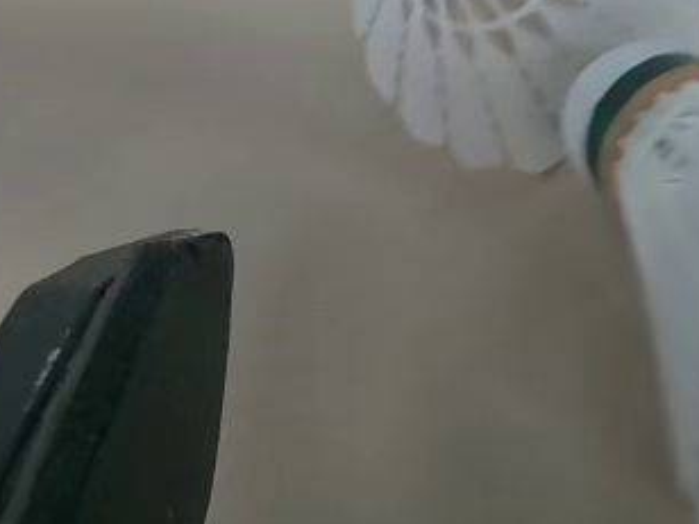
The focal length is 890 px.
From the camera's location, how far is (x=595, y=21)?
0.490 feet

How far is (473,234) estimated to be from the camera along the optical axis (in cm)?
14.4

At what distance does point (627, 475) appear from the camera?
0.110 metres

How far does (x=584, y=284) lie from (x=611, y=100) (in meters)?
0.028

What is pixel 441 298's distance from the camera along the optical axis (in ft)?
0.447

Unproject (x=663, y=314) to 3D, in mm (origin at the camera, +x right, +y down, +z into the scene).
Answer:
(40, 7, 112)

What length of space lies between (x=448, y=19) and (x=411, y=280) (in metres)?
0.048

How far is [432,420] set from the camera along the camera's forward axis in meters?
0.121

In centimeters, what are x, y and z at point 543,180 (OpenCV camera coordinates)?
(3.3, -1.4, 14.7)

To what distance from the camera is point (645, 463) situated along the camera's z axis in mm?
110

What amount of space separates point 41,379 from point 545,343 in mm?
77

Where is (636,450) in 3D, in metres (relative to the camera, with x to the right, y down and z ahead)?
(0.036, 0.024, 0.111)

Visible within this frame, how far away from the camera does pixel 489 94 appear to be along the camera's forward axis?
152 mm

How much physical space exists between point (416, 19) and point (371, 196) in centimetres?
3.2

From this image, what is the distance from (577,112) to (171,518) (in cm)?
8.7

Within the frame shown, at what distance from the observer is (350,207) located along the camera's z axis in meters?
0.156

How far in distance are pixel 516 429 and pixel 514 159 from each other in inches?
2.05

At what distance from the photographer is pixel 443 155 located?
0.520 ft
